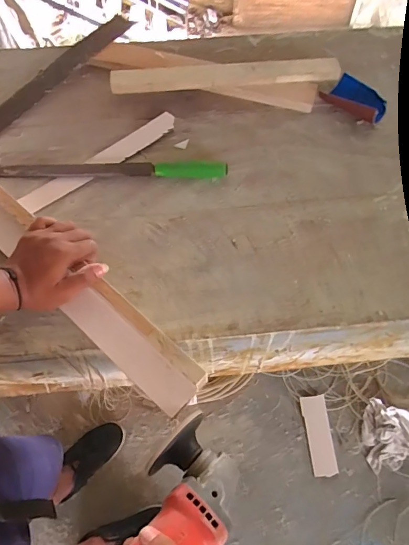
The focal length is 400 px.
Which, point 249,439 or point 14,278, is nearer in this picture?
point 14,278

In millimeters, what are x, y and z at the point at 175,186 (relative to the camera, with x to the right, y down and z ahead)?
(-44, -131, 612)

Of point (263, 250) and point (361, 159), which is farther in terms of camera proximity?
point (361, 159)

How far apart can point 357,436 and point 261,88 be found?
1019mm

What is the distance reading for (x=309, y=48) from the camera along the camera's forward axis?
2.518ft

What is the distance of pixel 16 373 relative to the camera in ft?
1.763

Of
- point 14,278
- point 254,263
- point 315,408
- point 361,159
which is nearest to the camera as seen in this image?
point 14,278

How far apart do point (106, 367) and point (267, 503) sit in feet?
2.721

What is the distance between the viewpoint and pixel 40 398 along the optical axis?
1.237 meters

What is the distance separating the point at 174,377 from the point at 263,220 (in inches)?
10.52

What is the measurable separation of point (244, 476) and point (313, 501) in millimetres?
198

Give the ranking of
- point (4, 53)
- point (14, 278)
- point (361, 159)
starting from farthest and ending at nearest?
point (4, 53) → point (361, 159) → point (14, 278)

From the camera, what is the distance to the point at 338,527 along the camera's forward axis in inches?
42.63

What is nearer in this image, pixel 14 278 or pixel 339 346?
pixel 14 278

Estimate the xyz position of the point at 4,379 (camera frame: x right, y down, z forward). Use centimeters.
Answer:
(-27.5, 14.8, 55.1)

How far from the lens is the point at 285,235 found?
1.862 ft

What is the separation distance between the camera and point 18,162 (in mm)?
637

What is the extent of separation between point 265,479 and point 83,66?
1124mm

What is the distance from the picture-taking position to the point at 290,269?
0.542 m

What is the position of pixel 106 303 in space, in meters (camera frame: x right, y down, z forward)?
(-0.117, 0.037, 0.479)

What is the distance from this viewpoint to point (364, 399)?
49.25 inches

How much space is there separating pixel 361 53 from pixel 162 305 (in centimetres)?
62.9

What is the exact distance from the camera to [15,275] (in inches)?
18.27
